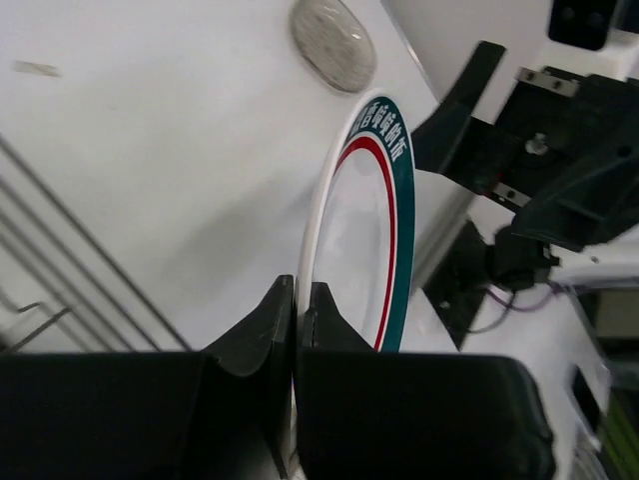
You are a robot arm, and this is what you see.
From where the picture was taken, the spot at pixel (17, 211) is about 29 centimetres away.
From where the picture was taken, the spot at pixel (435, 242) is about 62 centimetres away.
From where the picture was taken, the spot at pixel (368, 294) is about 24 centimetres away.
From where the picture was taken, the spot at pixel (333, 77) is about 55 centimetres away.
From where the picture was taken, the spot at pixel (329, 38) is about 56 centimetres away.
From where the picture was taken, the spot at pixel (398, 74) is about 66 centimetres away.
